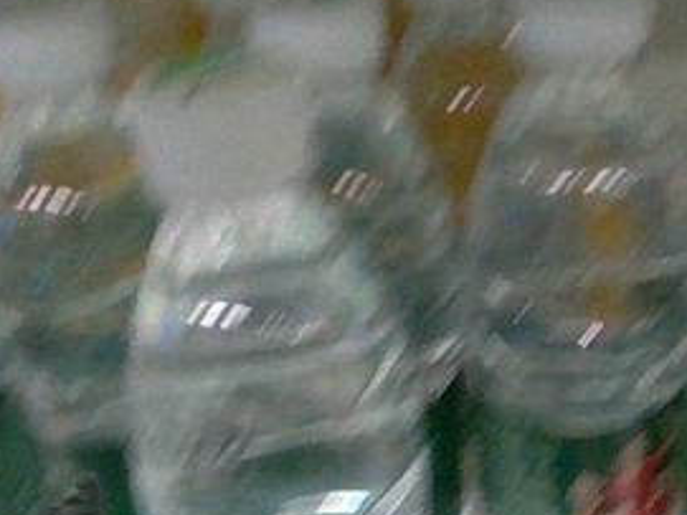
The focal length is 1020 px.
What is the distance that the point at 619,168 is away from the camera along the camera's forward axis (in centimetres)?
23.8

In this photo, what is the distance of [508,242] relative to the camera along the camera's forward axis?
0.250 metres

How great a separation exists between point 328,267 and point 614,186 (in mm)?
85

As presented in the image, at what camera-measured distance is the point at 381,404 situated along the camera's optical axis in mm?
201

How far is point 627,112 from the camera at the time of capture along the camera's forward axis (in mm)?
238

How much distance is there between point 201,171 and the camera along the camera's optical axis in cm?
18.9

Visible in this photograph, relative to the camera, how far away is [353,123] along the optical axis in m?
0.253

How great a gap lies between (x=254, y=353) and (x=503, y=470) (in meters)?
0.116

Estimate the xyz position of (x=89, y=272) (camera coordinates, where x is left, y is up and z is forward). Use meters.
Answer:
(0.064, -0.004, 0.262)

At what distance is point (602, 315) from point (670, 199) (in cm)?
3.3

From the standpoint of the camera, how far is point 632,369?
0.252 meters

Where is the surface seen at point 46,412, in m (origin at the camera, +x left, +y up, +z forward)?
(0.080, -0.042, 0.278)

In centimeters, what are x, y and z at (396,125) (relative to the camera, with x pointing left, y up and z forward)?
(-1.4, 3.3, 25.6)

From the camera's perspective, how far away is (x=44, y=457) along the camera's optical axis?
31.3cm

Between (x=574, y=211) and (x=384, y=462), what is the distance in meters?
0.079

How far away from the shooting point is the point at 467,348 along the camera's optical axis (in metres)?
0.274

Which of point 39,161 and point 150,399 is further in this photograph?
point 39,161

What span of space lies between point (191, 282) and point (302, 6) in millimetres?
87

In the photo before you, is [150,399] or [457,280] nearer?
[150,399]

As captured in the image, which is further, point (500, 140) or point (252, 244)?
point (500, 140)
